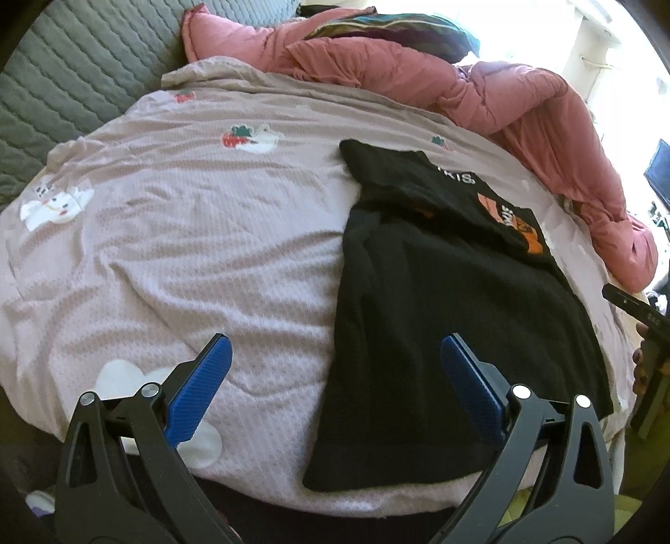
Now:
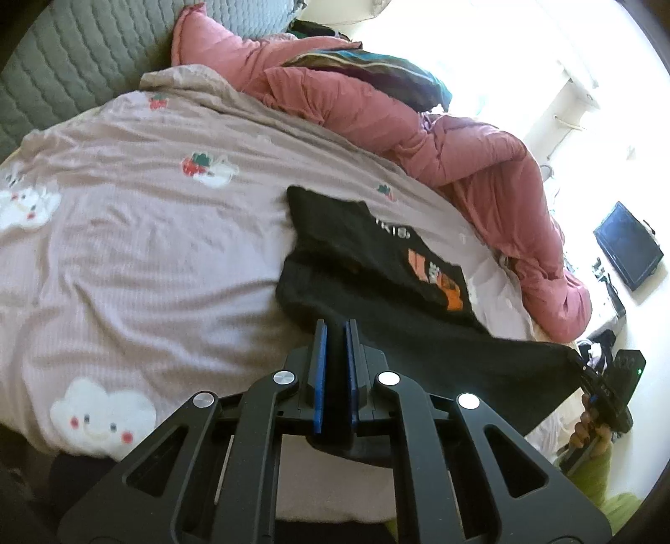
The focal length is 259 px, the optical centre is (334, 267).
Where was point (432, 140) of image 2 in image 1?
[473, 88]
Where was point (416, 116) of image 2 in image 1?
[451, 67]
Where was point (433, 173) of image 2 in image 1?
[482, 120]
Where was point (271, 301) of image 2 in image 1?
[340, 250]
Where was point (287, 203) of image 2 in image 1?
[342, 158]
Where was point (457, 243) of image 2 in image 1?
[522, 189]
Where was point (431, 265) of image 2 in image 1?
[504, 208]
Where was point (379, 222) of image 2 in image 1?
[441, 170]
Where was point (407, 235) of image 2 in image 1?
[472, 181]
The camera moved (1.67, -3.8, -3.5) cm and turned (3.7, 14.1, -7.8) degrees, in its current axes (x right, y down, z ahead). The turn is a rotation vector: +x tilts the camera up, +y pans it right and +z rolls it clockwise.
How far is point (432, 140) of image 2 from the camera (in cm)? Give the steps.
Match in image 1: (473, 88)
Lens distortion: too large to triangulate
Depth by eye ≈ 66.4 cm
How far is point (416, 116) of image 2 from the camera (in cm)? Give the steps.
Match in image 1: (451, 67)
Lens distortion: too large to triangulate
Depth by eye ≈ 66.4 cm
